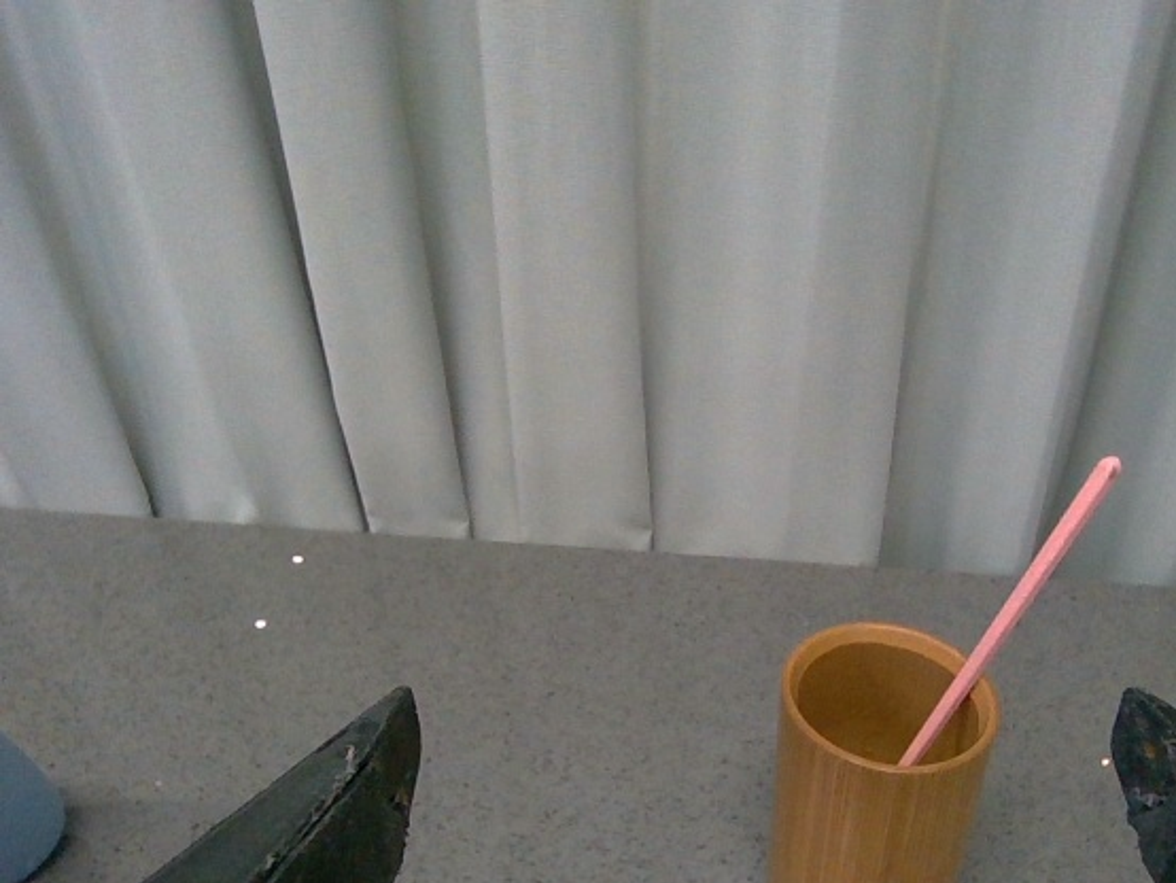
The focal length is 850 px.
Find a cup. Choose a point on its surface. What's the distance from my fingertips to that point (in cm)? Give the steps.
Where the fingertips would meet: pixel (746, 709), depth ≈ 10.0 cm
Cup: pixel (871, 833), depth ≈ 31.0 cm
Forward = object depth - fingertip depth = 31.0 - 10.0 = 21.0 cm
Right of the fingertips ≈ 6.2 cm
Down from the fingertips ≈ 9.3 cm
Distance = √(forward² + right² + down²) = √(21.0² + 6.2² + 9.3²) = 23.8 cm
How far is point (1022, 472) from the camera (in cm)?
58.0
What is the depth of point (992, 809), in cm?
43.3
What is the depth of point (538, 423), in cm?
58.3
